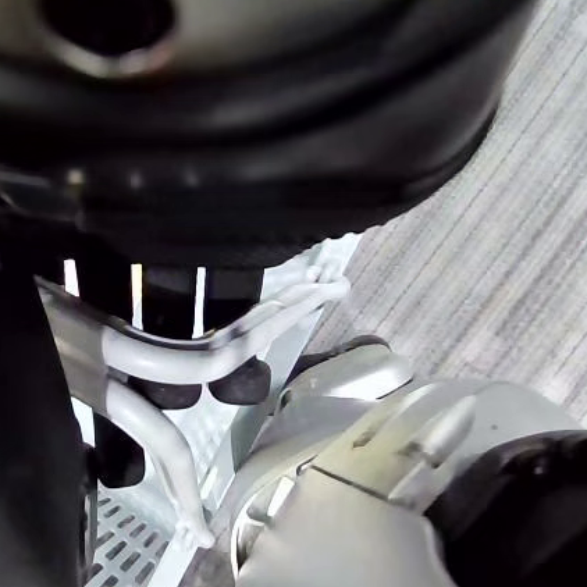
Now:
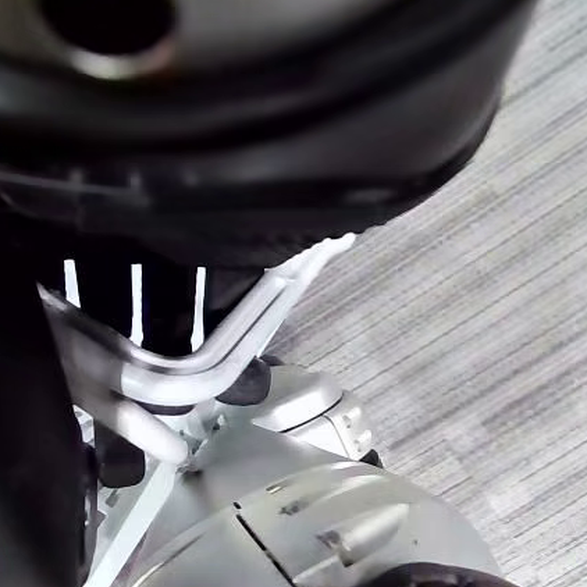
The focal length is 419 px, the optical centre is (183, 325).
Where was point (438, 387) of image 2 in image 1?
[440, 318]
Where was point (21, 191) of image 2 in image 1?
on the gripper
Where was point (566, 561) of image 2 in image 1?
out of view
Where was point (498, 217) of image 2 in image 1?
hidden
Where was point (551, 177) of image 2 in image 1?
hidden
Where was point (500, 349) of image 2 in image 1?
[483, 260]
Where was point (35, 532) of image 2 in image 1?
on the gripper
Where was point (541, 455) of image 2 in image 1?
[565, 346]
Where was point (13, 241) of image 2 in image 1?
on the gripper
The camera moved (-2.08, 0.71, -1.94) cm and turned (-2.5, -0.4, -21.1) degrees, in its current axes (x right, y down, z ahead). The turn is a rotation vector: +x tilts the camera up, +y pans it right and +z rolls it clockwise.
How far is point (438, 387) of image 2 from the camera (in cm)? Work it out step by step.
In image 1: (440, 318)
Lens distortion: small
Corrected for the turn = (440, 318) rotated by (2.5, 0.4, 21.1) degrees = (432, 394)
Parallax in y = 394 - 387 = 7 px, too small to triangulate
Estimated depth: about 62.7 cm
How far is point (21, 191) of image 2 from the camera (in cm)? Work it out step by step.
In image 1: it moves with the camera, so can't triangulate
Estimated depth: about 4.9 cm
